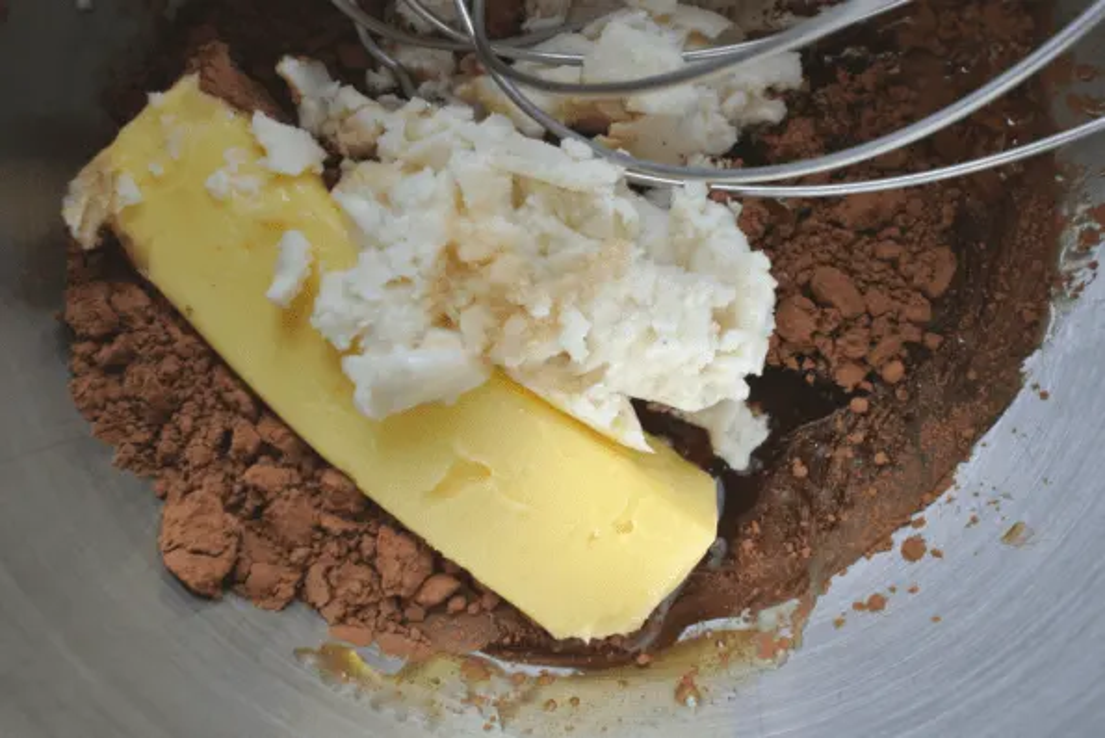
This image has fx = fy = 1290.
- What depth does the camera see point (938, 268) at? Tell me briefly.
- Around 21.8 cm.
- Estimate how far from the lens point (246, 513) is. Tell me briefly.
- About 21.4 cm from the camera.
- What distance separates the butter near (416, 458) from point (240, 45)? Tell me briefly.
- Around 7.9 cm.
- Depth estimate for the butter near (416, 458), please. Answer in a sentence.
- The depth is 20.2 cm.
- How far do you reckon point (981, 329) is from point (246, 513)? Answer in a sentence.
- They're about 13.1 cm apart.
